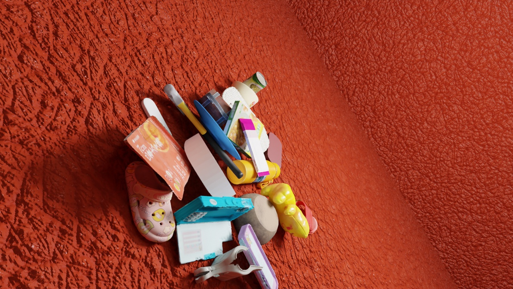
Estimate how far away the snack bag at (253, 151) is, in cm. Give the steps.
Edge pixels: (245, 118), (264, 175)
Actual span across the view ≈ 19.3 cm
Span in the image = √((264 − 245)² + (175 − 118)²) = 60 px
Focal length ≈ 370 px
Depth = focal length × actual span / span in the image = 370 × 19.3 / 60 = 119.0 cm
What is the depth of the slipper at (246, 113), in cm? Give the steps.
Edge pixels: (222, 92), (266, 150)
Actual span across the view ≈ 26.1 cm
Span in the image = √((266 − 222)² + (150 − 92)²) = 73 px
Depth = focal length × actual span / span in the image = 370 × 26.1 / 73 = 132.3 cm
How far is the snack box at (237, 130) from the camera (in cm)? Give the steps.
Edge pixels: (228, 116), (260, 142)
Actual span across the view ≈ 13.6 cm
Span in the image = √((260 − 228)² + (142 − 116)²) = 41 px
Depth = focal length × actual span / span in the image = 370 × 13.6 / 41 = 122.7 cm
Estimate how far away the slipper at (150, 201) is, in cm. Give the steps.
Edge pixels: (142, 161), (155, 242)
Actual span across the view ≈ 18.1 cm
Span in the image = √((155 − 142)² + (242 − 161)²) = 82 px
Depth = focal length × actual span / span in the image = 370 × 18.1 / 82 = 81.7 cm
